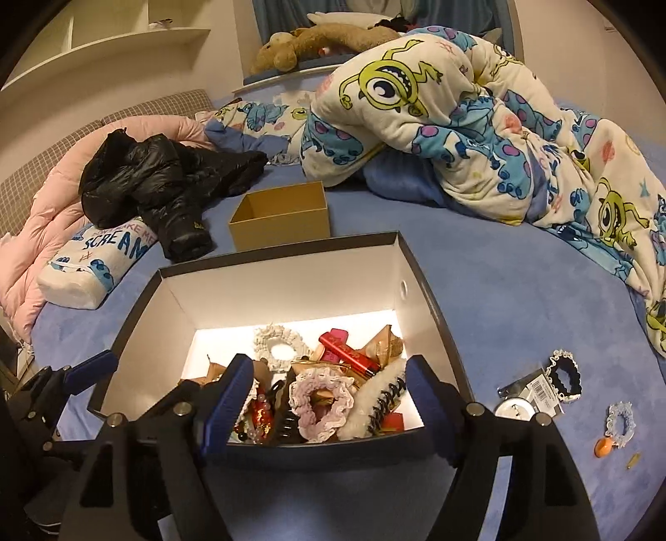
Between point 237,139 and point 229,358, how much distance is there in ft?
3.911

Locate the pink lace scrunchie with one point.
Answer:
(323, 406)

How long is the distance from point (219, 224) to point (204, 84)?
134.8 cm

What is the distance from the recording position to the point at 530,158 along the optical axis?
401 millimetres

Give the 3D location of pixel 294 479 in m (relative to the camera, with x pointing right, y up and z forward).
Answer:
(-0.032, -0.184, 0.192)

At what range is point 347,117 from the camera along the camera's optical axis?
483 mm

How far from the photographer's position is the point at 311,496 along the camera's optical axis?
17.8cm

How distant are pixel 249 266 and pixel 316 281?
81 millimetres

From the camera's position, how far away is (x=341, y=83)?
0.430m

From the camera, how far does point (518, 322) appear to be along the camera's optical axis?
0.931 ft

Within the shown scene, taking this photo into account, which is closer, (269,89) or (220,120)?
(220,120)

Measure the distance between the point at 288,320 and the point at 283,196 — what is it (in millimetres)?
378

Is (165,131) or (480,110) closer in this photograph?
(480,110)

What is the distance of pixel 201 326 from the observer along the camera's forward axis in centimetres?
35.0

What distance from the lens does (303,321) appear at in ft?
1.126

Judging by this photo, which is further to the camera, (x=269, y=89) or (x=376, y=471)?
(x=269, y=89)

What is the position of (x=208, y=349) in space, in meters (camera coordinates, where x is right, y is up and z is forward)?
(-0.169, -0.088, 0.326)

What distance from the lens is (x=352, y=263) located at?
0.289 m
